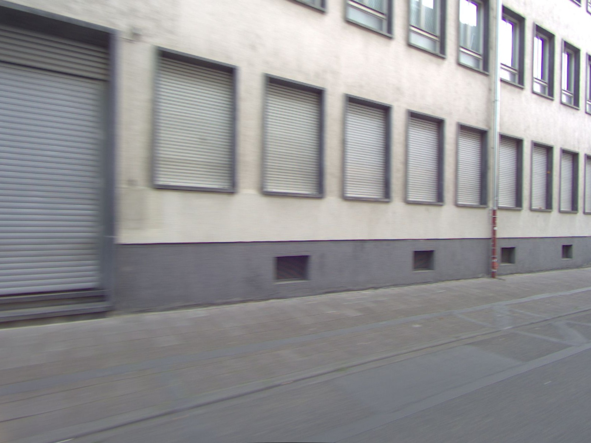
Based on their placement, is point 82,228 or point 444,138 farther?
point 444,138

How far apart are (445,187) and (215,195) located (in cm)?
594

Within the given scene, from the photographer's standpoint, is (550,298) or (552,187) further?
(552,187)

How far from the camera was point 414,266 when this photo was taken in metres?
8.75

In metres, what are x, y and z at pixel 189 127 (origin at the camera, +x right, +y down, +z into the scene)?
(-1.71, -1.45, 5.86)

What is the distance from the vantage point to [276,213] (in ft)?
21.4

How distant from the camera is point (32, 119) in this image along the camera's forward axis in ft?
16.3

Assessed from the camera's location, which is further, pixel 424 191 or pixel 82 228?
pixel 424 191

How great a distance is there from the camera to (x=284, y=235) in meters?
6.63

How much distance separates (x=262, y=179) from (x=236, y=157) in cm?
67

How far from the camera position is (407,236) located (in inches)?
331

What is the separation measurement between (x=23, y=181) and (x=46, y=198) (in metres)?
0.33

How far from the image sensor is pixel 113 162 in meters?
5.13

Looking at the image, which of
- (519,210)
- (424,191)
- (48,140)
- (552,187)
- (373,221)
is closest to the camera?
(48,140)

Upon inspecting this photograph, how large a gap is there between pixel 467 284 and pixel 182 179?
6863 mm

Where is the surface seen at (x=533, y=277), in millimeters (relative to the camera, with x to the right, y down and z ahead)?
(6529, 1470, 9991)

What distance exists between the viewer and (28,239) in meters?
4.95

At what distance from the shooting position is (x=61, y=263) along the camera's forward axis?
5.12 meters

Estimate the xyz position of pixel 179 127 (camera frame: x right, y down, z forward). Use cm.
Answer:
(-184, -142, 574)

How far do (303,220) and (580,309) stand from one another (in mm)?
5562

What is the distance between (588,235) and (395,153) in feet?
34.3

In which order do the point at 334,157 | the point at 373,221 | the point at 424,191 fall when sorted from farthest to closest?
the point at 424,191 → the point at 373,221 → the point at 334,157

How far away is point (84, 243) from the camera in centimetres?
528
